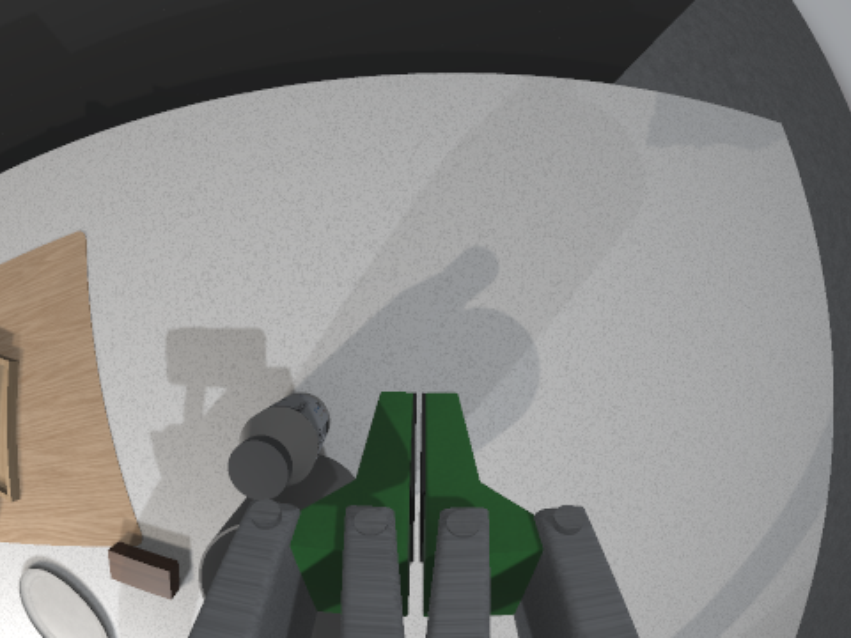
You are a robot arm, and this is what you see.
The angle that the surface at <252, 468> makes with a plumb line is 90°.
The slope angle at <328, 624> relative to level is 90°.
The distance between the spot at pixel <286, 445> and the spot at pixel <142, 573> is 256 millimetres.
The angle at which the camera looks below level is 81°.
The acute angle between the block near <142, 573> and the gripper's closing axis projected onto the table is 7°.
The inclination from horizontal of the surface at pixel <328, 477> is 90°.
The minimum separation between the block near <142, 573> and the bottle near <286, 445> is 169 millimetres.
